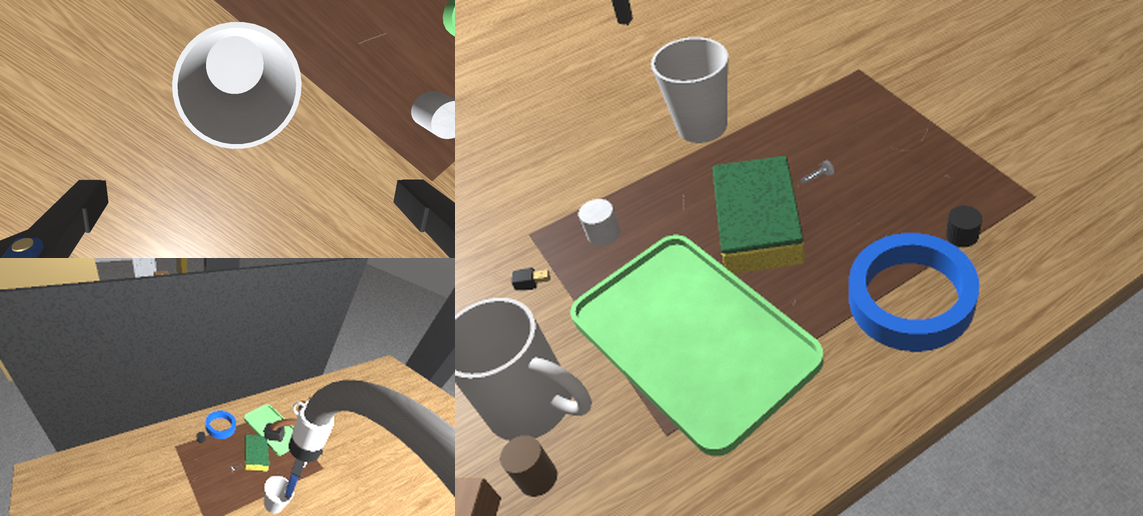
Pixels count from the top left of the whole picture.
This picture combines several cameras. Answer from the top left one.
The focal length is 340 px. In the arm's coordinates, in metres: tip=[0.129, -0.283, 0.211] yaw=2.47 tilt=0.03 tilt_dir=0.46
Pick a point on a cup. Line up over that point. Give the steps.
Cup: pixel (237, 85)
Spot straight below the gripper: (240, 89)
Gap right in the picture ≈ -0.002 m
Gap up in the picture ≈ 0.004 m
Picture right, in the arm's axes = (cos(yaw), sin(yaw)) = (cos(2.47), sin(2.47)) = (-0.783, 0.622)
Picture up, in the arm's axes = (-sin(yaw), cos(yaw)) = (-0.622, -0.783)
Move = gap right × picture right + gap up × picture up = -0.002 × (-0.783, 0.622) + 0.004 × (-0.622, -0.783) = (-0.001, -0.004) m
Goal = tip + move = (0.129, -0.283) + (-0.001, -0.004) = (0.128, -0.287) m
Length of the move = √((-0.001)² + (-0.004)²) = 0.004 m
Lined up already (within 0.02 m)? 0.004 < 0.02, so yes
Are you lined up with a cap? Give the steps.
Cap: pixel (436, 113)
Spot straight below the gripper: (240, 89)
Gap right in the picture ≈ 0.144 m
Gap up in the picture ≈ -0.011 m
Picture right, in the arm's axes = (cos(yaw), sin(yaw)) = (cos(2.47), sin(2.47)) = (-0.783, 0.622)
Picture up, in the arm's axes = (-sin(yaw), cos(yaw)) = (-0.622, -0.783)
Move = gap right × picture right + gap up × picture up = 0.144 × (-0.783, 0.622) + (-0.011) × (-0.622, -0.783) = (-0.106, 0.098) m
Goal = tip + move = (0.129, -0.283) + (-0.106, 0.098) = (0.023, -0.185) m
Length of the move = √((-0.106)² + 0.098²) = 0.144 m
Lined up (within 0.02 m)? 0.144 ≥ 0.02, so no
